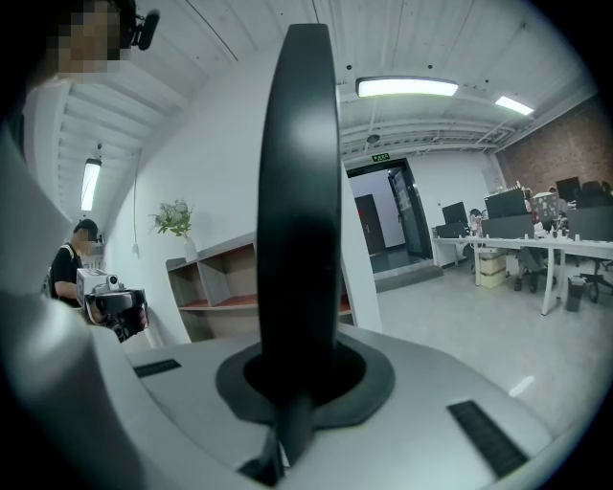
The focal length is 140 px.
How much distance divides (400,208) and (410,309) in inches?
96.77

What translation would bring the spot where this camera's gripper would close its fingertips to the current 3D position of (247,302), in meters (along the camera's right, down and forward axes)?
(-0.225, 0.168, 0.405)

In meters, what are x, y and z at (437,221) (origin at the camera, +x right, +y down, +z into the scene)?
(2.717, -0.503, 2.430)

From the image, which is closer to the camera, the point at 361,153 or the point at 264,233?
the point at 264,233

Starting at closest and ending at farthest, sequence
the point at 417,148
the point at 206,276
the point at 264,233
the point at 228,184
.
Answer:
the point at 264,233, the point at 206,276, the point at 228,184, the point at 417,148

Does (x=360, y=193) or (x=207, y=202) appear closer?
(x=207, y=202)

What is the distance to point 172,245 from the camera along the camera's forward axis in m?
0.73

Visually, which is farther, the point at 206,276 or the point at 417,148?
the point at 417,148

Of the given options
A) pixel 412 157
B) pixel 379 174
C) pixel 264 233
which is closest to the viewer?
pixel 264 233

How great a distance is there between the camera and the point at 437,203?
95.04 inches

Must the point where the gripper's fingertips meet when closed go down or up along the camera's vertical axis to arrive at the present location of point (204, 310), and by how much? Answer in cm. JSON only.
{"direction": "down", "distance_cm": 32.3}

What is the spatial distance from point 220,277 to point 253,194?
40.4cm

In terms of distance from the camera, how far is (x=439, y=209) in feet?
7.89

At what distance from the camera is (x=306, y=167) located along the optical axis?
5.3 cm

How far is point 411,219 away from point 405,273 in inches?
48.37

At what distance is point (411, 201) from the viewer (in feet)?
8.95

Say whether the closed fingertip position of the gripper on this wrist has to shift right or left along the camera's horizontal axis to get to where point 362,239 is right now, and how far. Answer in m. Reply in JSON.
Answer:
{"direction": "right", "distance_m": 0.197}

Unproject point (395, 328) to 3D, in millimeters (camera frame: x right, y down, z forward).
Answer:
(1115, 1068, 1540)

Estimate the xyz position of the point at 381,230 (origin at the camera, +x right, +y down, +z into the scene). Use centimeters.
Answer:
(182.9, -38.0, 335.7)

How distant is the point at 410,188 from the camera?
8.772 feet

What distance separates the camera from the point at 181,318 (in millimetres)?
580

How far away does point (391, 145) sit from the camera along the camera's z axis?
2.38 metres

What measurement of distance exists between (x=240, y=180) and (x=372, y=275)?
0.68m

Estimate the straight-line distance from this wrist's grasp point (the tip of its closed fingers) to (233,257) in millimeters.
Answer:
615

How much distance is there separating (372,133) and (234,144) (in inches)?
86.29

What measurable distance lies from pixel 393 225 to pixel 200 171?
3.78 meters

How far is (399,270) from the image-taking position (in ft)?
9.34
